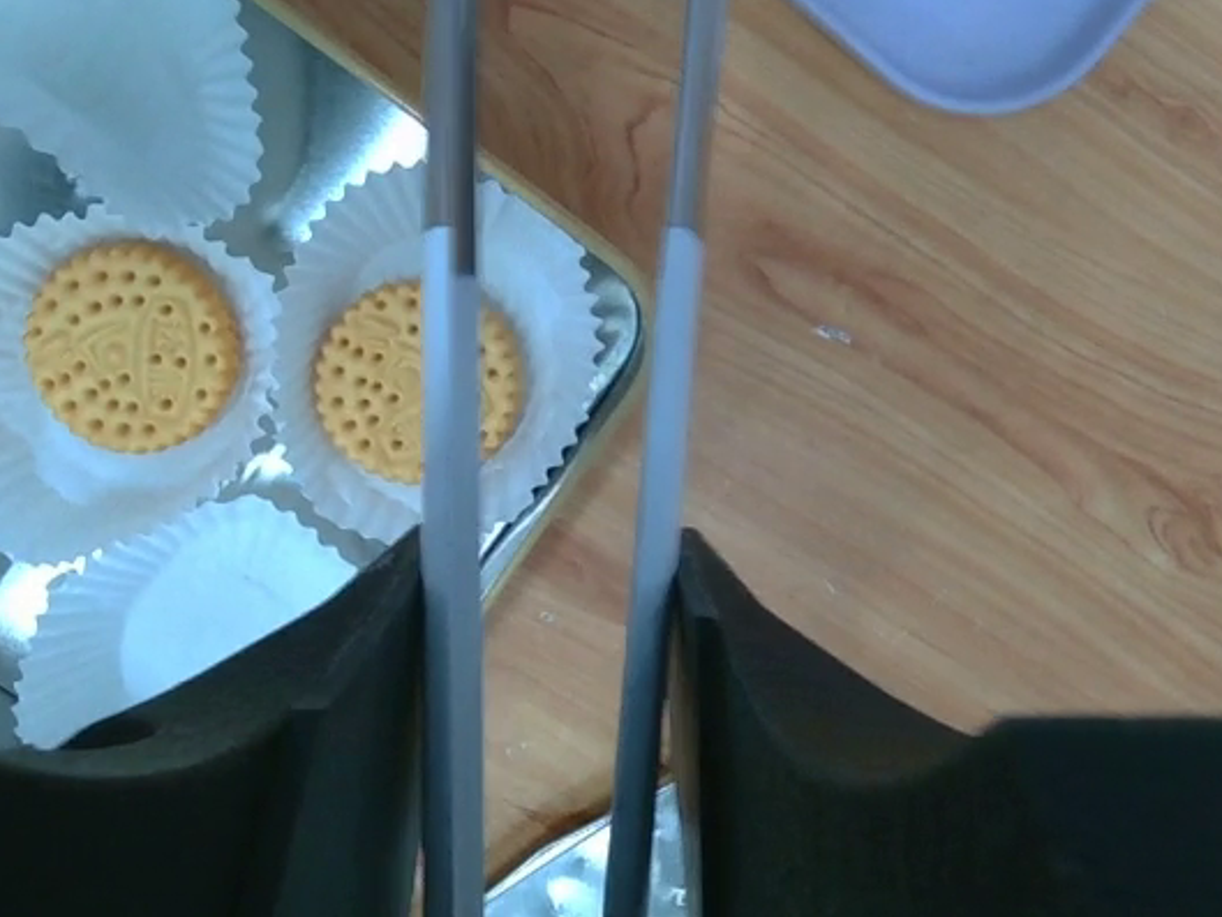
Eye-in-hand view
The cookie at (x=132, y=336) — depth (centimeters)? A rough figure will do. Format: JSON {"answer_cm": 23}
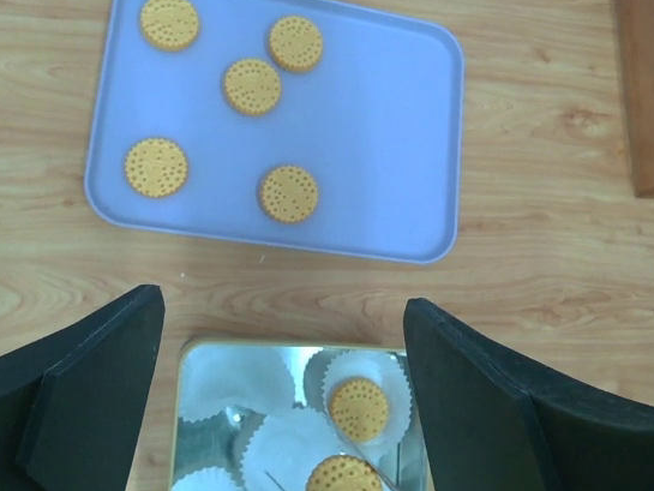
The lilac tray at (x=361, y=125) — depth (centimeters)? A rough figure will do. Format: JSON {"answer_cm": 45}
